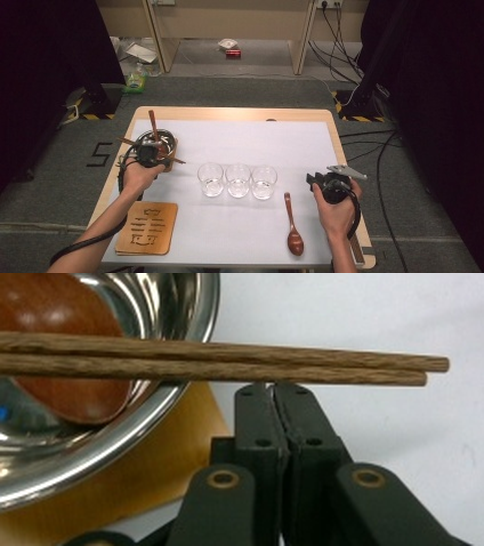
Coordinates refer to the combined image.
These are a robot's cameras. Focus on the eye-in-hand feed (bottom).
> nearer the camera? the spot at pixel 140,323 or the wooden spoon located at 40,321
The wooden spoon located at 40,321 is in front.
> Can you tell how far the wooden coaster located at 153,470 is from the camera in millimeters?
146 millimeters, roughly.
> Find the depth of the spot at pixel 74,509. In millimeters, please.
Its depth is about 139 millimeters.
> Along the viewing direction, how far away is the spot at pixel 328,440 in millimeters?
80 millimeters, roughly.
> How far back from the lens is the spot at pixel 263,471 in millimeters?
About 79 millimeters from the camera.
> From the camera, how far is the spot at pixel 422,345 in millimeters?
Roughly 179 millimeters from the viewpoint.
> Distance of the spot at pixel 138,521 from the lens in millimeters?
Close to 143 millimeters.
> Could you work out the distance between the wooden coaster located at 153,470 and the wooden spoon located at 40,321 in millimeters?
Somewhere around 65 millimeters.
